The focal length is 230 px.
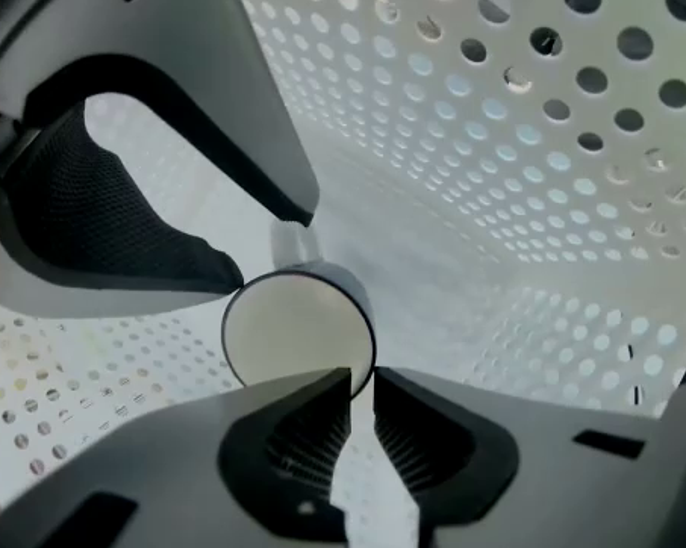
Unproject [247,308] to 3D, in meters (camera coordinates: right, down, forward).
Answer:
(-0.046, 0.017, 0.108)

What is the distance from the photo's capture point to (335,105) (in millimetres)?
127

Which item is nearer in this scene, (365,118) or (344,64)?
(344,64)

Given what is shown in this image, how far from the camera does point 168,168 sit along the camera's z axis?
21.8cm

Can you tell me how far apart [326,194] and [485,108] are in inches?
5.55

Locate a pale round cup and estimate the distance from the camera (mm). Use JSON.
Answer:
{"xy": [299, 329], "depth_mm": 105}

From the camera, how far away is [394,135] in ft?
0.401

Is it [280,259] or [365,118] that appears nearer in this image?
[365,118]

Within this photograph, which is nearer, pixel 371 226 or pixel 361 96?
pixel 361 96

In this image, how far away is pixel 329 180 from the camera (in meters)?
0.185

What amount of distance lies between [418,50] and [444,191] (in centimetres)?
10.2

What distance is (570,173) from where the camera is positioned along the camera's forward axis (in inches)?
2.37

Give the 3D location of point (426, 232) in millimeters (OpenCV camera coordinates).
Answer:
(68, -34, 177)

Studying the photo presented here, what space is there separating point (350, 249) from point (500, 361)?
5.95 inches

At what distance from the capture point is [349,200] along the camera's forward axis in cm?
18.5

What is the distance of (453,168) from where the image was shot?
0.114 m

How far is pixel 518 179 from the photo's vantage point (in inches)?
3.36

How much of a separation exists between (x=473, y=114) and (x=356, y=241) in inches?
5.13
